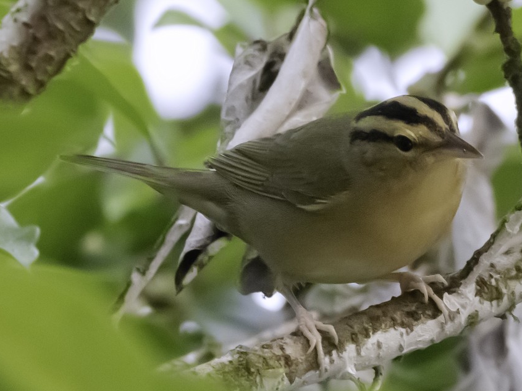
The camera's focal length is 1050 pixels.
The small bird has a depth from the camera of 325mm.
